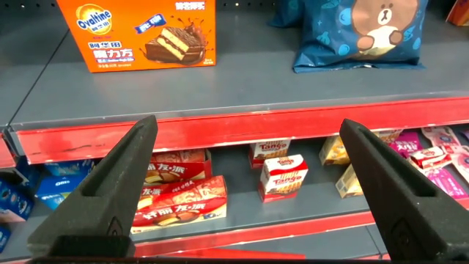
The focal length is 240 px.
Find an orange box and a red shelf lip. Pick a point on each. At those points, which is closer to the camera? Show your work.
Orange box: pixel (141, 34), depth ≈ 31.9 cm
Red shelf lip: pixel (61, 144), depth ≈ 27.8 cm
Depths: 27.8 < 31.9
Closer: red shelf lip
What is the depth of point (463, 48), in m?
0.433
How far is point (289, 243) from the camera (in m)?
0.726
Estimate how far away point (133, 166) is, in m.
0.094
